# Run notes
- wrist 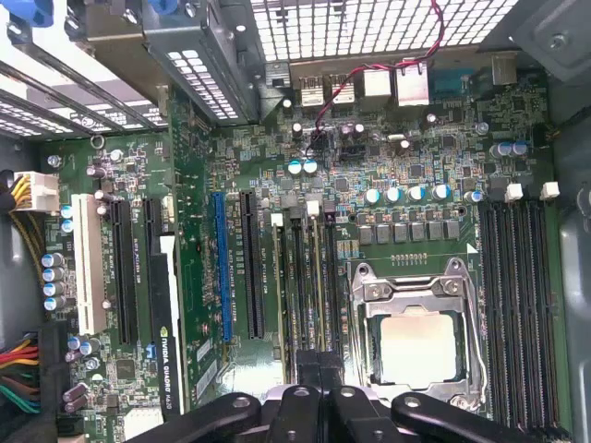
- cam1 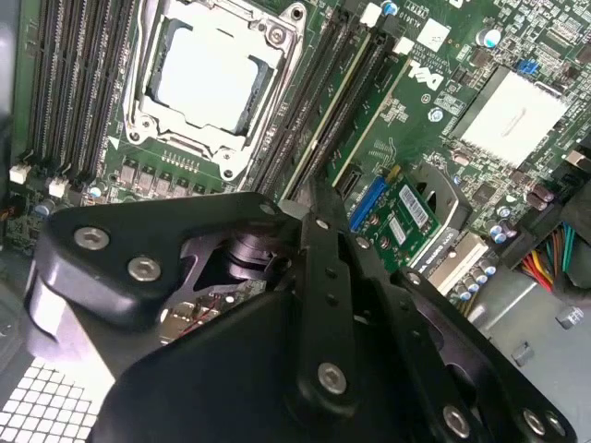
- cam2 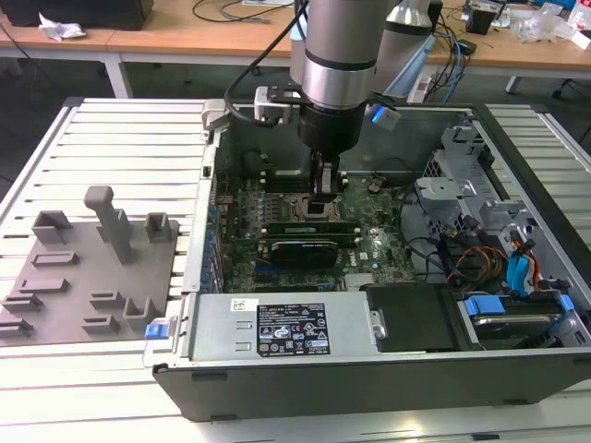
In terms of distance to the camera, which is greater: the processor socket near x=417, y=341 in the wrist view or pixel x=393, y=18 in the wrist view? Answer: The processor socket near x=417, y=341 in the wrist view
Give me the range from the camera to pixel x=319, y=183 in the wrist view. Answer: 225mm
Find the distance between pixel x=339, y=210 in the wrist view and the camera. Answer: 226mm
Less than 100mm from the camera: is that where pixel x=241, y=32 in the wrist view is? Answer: No
